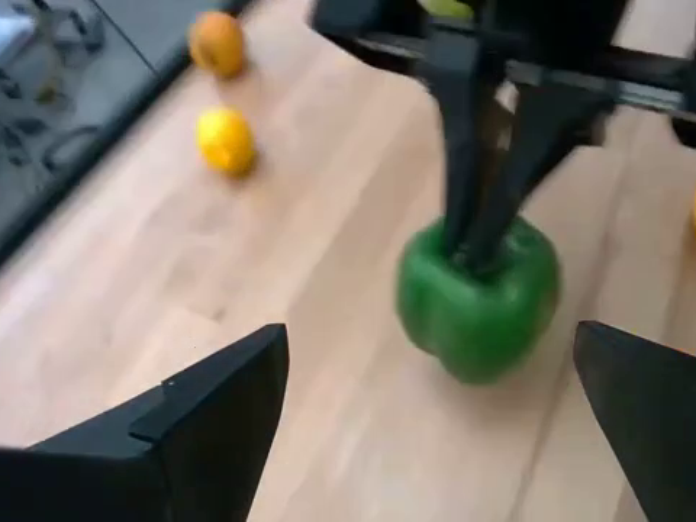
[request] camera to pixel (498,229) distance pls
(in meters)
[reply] Around 0.186 meters
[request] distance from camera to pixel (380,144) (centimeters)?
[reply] Around 42.3 centimeters
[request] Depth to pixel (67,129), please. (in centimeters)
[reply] Around 235.6 centimeters
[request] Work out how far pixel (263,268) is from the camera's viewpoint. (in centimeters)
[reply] Around 38.2 centimeters
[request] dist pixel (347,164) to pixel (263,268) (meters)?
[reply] Around 0.120 meters
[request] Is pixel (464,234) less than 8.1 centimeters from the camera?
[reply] No
